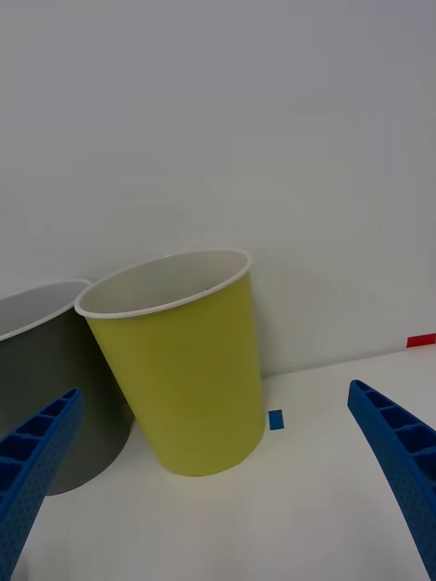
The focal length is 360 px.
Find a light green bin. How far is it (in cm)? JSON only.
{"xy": [182, 381], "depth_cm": 36.6}
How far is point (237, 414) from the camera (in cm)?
40.9
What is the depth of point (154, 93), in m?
0.435
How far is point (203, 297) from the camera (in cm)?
32.6
